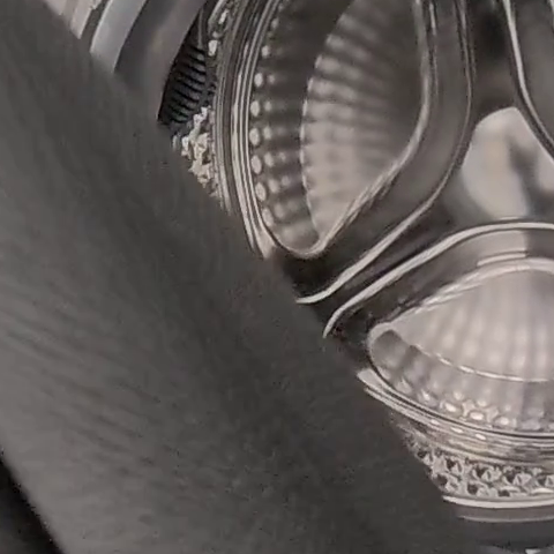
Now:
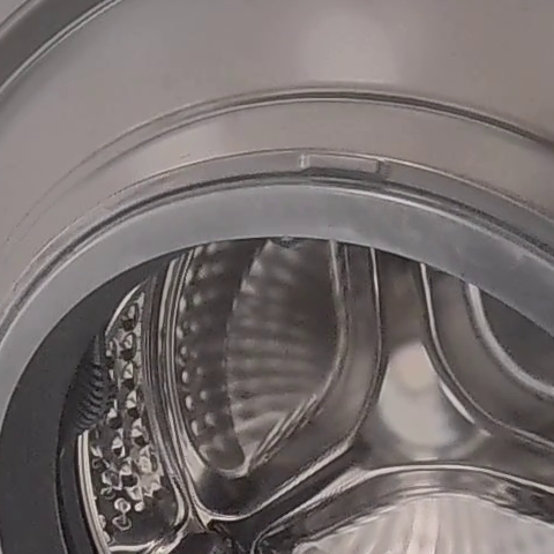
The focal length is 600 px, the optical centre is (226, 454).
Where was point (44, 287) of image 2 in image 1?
out of view
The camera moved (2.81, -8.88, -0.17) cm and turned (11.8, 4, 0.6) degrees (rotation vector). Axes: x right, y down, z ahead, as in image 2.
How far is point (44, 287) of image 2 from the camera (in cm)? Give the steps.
Same point in image 1: out of view, so can't triangulate
Estimated depth ≈ 19.4 cm
